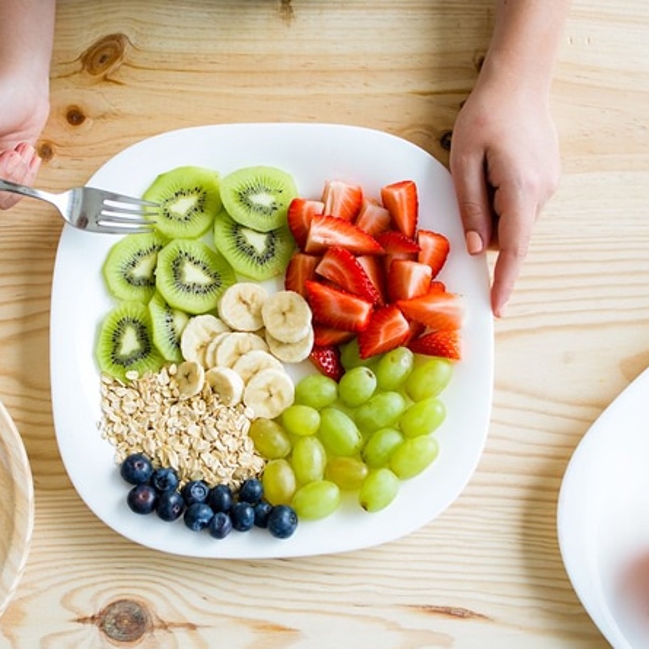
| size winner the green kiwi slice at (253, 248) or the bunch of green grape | the bunch of green grape |
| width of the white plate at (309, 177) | 10 inches |
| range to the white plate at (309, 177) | 31 inches |
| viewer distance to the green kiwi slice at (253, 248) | 31 inches |
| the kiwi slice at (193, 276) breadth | 2 inches |
